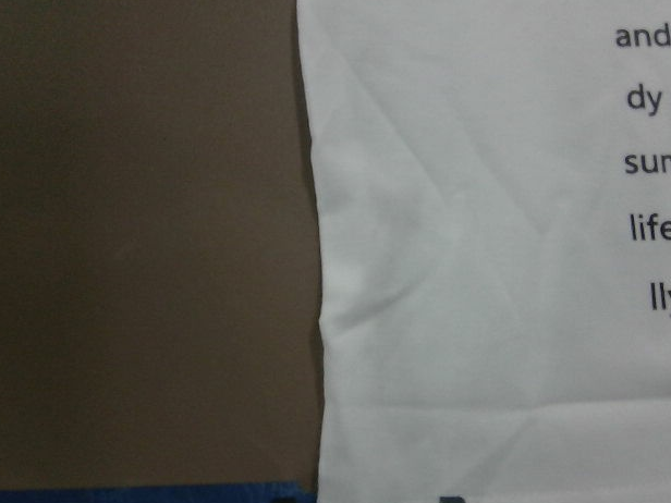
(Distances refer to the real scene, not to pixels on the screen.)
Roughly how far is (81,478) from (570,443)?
0.494 ft

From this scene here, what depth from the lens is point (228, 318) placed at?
0.520 feet

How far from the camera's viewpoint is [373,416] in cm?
15.7

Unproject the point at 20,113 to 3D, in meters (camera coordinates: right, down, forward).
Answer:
(-0.103, -0.045, 0.164)

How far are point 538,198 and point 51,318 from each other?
16.0cm

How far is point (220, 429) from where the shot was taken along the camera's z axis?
15.4cm

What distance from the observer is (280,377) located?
0.515 feet

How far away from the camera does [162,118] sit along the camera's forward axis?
0.165 meters

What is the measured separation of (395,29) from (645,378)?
140mm

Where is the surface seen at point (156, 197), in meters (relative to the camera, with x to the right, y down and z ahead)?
(-0.057, -0.017, 0.162)

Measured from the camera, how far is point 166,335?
6.18 inches

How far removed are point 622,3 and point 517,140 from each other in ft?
0.209

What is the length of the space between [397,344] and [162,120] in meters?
0.105

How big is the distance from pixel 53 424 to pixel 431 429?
0.379ft

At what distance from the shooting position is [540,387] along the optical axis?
16.0cm

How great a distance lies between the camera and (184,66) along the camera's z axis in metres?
0.167

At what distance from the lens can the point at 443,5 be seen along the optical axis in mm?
174

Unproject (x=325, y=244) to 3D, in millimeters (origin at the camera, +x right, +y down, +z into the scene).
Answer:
(-3, -2, 162)
